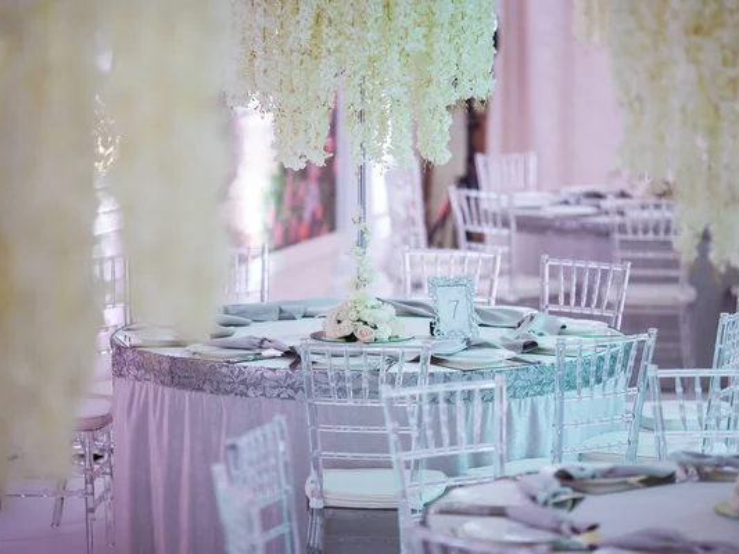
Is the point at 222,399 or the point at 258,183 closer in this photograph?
the point at 222,399

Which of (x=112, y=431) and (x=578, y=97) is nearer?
(x=112, y=431)

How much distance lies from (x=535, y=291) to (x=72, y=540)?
10.7 ft

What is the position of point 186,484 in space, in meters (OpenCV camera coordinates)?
(-0.62, 0.70, 4.61)

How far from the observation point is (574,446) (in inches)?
174

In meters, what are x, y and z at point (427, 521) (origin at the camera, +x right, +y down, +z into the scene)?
(0.13, 0.56, 3.11)

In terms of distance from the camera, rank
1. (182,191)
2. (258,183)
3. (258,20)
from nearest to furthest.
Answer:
(182,191), (258,20), (258,183)

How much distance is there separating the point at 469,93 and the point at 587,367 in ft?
3.35

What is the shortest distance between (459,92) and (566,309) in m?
1.57

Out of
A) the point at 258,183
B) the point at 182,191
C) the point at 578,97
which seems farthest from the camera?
the point at 578,97

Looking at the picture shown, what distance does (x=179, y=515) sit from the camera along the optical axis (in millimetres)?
4660

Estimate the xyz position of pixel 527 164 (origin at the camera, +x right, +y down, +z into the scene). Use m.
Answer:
(1.23, -0.88, 10.57)

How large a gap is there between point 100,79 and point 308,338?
1.80m

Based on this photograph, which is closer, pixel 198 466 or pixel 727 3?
pixel 727 3

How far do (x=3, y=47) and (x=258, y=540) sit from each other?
121 cm

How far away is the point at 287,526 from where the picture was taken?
346 cm

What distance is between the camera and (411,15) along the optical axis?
4367mm

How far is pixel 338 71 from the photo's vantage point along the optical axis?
4590mm

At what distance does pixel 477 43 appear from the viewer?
455 centimetres

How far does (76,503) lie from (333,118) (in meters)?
5.37

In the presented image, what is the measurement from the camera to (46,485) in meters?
5.73

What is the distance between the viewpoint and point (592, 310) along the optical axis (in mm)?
5788

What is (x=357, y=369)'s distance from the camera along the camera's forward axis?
14.2 ft
